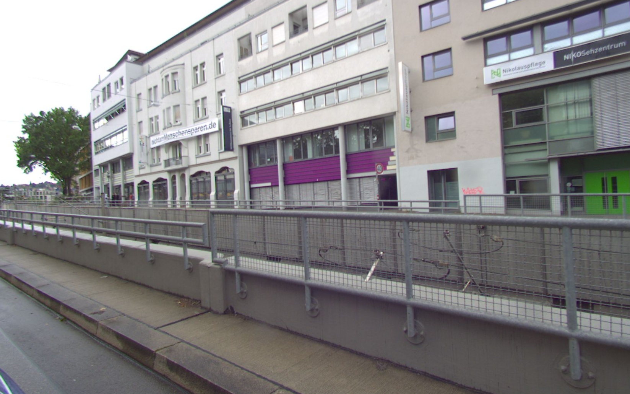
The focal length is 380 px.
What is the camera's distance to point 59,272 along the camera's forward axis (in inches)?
269

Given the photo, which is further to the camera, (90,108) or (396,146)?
(90,108)

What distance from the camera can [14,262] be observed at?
7.98 m

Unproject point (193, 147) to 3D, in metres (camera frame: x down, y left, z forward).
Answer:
(-4.96, 12.50, 38.91)

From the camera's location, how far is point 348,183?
27922 millimetres

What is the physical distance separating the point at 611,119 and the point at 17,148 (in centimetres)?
9009

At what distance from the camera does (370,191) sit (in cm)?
2688

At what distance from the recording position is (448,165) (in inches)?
886

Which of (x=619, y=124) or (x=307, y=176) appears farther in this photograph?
(x=307, y=176)

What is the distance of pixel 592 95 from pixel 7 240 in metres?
24.7

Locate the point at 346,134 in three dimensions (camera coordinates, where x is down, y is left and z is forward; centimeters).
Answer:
(-450, -235, 2821)

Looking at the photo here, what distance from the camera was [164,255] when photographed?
21.1m

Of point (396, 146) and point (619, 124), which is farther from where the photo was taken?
point (396, 146)

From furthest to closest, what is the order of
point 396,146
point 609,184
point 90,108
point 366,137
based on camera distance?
point 90,108
point 366,137
point 396,146
point 609,184

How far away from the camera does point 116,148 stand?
50397 millimetres

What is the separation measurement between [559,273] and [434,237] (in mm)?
3064

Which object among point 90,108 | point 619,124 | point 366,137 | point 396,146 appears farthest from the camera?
point 90,108

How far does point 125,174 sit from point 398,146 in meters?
41.3

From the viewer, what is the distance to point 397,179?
28.7 metres

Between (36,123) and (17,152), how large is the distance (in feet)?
45.3

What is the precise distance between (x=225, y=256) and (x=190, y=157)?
80.3 ft

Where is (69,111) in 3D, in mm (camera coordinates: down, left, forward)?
(-15849, 46494, 71215)

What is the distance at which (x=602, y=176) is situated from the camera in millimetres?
19522
